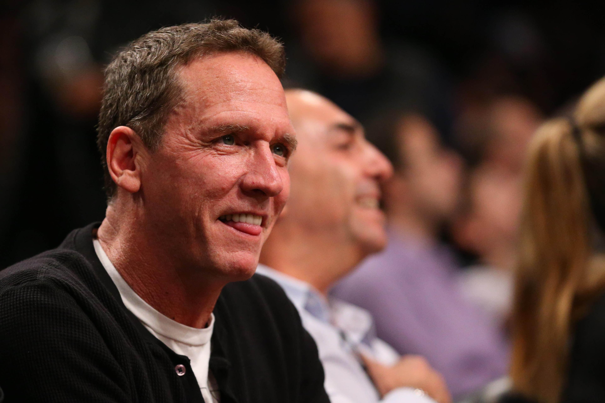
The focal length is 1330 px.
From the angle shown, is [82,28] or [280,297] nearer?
[280,297]

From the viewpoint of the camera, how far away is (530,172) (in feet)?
16.7

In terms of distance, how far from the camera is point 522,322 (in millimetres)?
5117

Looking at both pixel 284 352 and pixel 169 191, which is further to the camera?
pixel 284 352

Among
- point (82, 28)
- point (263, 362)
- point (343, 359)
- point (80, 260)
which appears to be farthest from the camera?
point (82, 28)

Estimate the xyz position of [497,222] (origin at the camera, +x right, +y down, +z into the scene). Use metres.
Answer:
(1.33, 0.14, 9.07)

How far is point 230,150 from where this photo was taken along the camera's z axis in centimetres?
254

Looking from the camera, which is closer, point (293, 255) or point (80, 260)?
point (80, 260)

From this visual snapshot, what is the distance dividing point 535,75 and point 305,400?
360 inches

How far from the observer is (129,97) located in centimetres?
255

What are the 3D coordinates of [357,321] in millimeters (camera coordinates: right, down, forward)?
(183, 403, 4473)

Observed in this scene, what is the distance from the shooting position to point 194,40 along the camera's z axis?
254 cm

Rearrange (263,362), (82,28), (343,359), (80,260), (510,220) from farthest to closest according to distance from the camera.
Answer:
(510,220) → (82,28) → (343,359) → (263,362) → (80,260)

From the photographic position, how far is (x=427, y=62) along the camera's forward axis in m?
10.3

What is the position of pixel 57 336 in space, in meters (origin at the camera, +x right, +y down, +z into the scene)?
(-0.40, 0.22, 2.15)

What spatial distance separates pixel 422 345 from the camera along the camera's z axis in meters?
6.02

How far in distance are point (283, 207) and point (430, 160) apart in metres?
5.03

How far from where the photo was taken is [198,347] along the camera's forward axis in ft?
8.68

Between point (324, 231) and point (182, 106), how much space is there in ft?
6.19

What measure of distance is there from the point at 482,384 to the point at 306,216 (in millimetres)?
2232

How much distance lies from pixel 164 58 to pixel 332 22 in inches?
267

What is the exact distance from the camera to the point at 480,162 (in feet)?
31.1

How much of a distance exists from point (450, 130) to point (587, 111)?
18.2ft
